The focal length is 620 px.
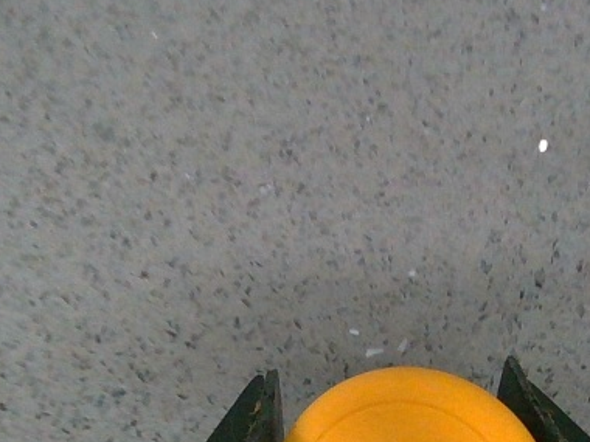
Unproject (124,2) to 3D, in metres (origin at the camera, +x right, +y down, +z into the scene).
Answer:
(-0.064, -0.082, 0.241)

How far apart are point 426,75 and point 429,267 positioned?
0.072 meters

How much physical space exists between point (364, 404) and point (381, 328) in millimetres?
95

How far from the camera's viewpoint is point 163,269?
18.6 cm

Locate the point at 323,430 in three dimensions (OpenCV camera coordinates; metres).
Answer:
(0.004, 0.027, 0.078)

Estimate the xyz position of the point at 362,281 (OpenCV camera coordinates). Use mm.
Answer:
(20, 18, 179)

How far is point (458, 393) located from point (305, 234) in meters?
0.112

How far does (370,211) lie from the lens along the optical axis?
19.0cm

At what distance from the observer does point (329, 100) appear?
0.694ft

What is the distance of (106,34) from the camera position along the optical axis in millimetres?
233

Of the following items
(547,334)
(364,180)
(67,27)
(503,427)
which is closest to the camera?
(503,427)

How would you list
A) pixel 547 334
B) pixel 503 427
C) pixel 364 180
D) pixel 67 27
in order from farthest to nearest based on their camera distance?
pixel 67 27 > pixel 364 180 > pixel 547 334 > pixel 503 427

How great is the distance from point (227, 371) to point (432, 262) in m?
0.067

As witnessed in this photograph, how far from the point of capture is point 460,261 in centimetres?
18.0

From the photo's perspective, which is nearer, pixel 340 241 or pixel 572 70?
pixel 340 241

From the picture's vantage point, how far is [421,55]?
21.8 centimetres

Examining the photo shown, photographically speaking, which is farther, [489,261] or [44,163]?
[44,163]

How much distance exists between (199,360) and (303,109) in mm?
90

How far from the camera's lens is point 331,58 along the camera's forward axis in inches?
8.68

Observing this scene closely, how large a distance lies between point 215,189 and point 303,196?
0.092ft

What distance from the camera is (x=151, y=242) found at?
19.0 centimetres

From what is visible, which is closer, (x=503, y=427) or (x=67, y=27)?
(x=503, y=427)

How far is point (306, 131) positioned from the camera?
206mm
